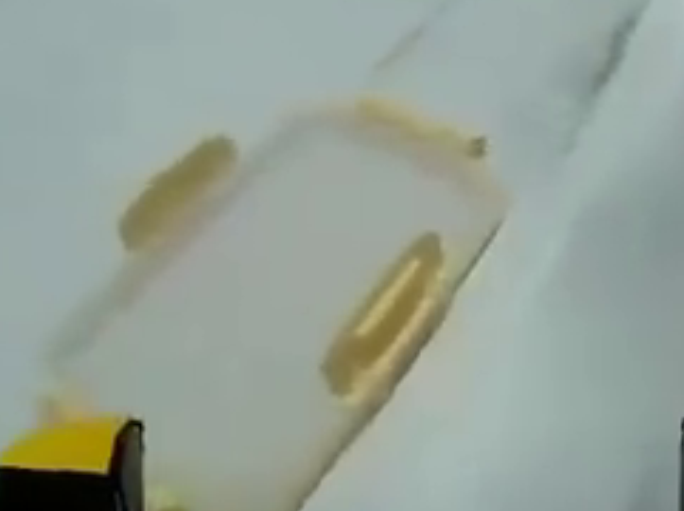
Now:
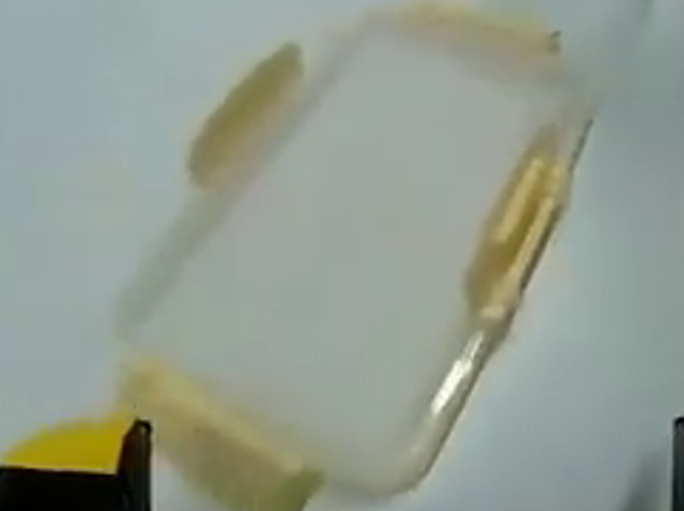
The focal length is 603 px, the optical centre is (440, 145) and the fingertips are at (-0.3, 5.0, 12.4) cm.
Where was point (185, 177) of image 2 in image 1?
[119, 241]
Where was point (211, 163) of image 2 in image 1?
[143, 231]
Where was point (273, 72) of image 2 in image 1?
[203, 159]
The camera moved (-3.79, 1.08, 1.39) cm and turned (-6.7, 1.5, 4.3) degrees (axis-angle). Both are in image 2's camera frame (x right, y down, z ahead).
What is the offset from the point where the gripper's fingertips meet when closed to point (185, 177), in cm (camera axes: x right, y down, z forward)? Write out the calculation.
Match in image 1: (119, 241)
Lens distortion: too large to triangulate
Estimated depth ≈ 21.0 cm
Right of the camera ≈ -9.4 cm
Down from the camera ≈ 1.2 cm
From the fingertips = (right, down, depth) − fingertips = (-9.4, 1.2, 21.0) − (-0.3, 5.0, 12.4) = (-9.1, -3.8, 8.6) cm
Would the fingertips close on that exact spot? no
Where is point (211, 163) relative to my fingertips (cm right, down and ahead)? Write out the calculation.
Match in image 1: (143, 231)
Lens distortion: too large to triangulate
Estimated depth ≈ 19.0 cm
Right of the camera ≈ -7.6 cm
Down from the camera ≈ 0.6 cm
From the fingertips = (right, down, depth) − fingertips = (-7.6, 0.6, 19.0) − (-0.3, 5.0, 12.4) = (-7.3, -4.4, 6.6) cm
Would the fingertips close on that exact spot? no
